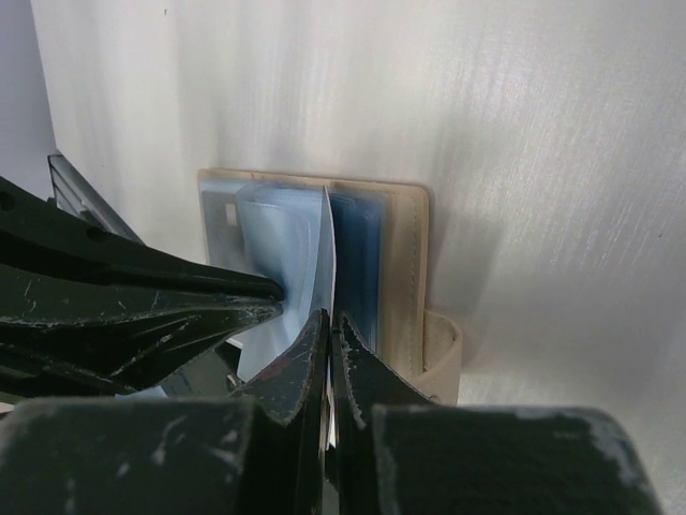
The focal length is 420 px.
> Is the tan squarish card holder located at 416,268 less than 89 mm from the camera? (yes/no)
No.
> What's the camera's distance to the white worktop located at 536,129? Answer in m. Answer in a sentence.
The depth of the white worktop located at 536,129 is 0.103 m.
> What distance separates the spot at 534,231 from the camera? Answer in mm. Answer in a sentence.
The z-distance from the camera to the spot at 534,231 is 109 mm.
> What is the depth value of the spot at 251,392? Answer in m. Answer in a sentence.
The spot at 251,392 is at a depth of 0.078 m.
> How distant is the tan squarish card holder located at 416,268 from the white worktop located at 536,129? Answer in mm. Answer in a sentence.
The white worktop located at 536,129 and the tan squarish card holder located at 416,268 are 55 mm apart.
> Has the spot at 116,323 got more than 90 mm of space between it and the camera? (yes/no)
Yes.
